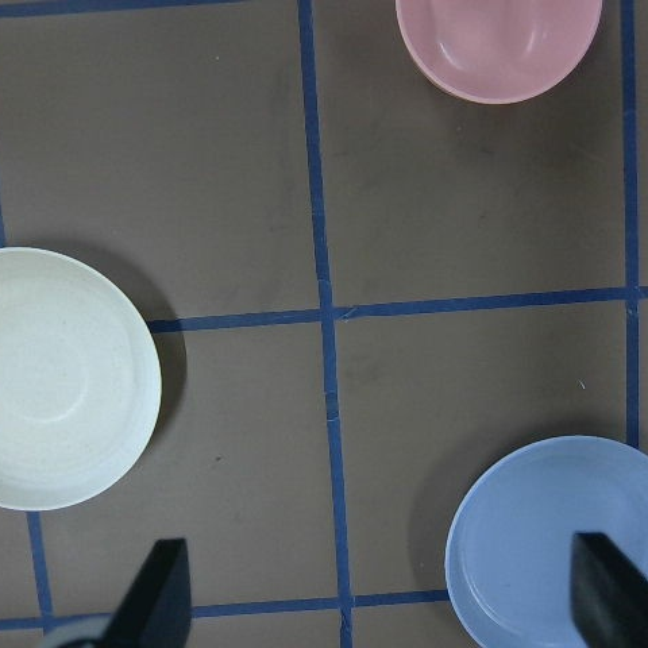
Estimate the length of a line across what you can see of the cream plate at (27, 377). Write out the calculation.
Actual size ≈ 20.2 cm
Edges: (27, 249), (27, 509)
Size in the image = 509 - 249 = 260 px
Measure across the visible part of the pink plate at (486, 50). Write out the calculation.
Actual size ≈ 11.8 cm
Edges: (409, 51), (585, 51)
Size in the image = 585 - 409 = 176 px
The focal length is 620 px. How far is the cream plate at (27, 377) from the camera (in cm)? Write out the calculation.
Depth = focal length · actual size / size in the image = 620 · 20.2 / 260 = 48.2 cm
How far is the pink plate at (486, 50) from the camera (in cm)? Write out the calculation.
Depth = focal length · actual size / size in the image = 620 · 11.8 / 176 = 41.6 cm
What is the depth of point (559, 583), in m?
0.51
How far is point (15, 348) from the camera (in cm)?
48.3
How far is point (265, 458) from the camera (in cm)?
50.1
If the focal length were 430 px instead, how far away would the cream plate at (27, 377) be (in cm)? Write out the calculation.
Depth = focal length · actual size / size in the image = 430 · 20.2 / 260 = 33.4 cm
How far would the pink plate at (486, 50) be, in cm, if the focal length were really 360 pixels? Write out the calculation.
Depth = focal length · actual size / size in the image = 360 · 11.8 / 176 = 24.1 cm
